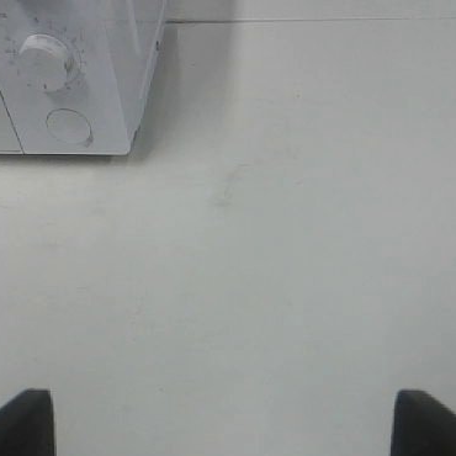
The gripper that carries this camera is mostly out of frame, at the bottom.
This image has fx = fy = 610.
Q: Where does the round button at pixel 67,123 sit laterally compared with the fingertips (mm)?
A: Left 119 mm.
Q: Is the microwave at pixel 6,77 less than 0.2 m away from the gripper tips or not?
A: No.
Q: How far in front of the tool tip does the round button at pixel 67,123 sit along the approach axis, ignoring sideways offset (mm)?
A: 412 mm.
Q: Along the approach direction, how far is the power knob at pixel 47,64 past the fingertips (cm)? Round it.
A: 37 cm.
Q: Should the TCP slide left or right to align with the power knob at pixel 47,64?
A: Left.
